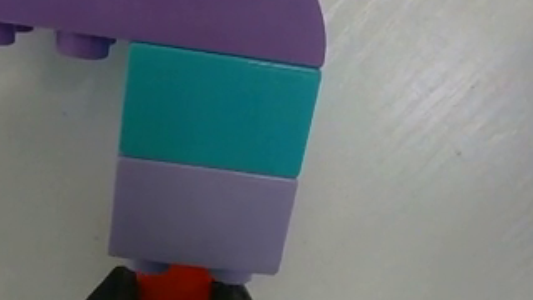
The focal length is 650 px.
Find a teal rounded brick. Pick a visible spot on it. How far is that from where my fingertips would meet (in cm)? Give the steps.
Where the fingertips would meet: at (173, 282), depth ≈ 14.9 cm
Teal rounded brick: at (200, 109), depth ≈ 10.7 cm
Forward = object depth − fingertip depth = 10.7 − 14.9 = -4.2 cm
Right of the fingertips ≈ 0.6 cm
Down from the fingertips ≈ -3.3 cm
Distance = √(forward² + right² + down²) = √((-4.2)² + 0.6² + (-3.3)²) = 5.4 cm
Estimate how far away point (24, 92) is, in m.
0.135
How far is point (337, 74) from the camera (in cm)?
13.6
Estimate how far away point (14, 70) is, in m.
0.133
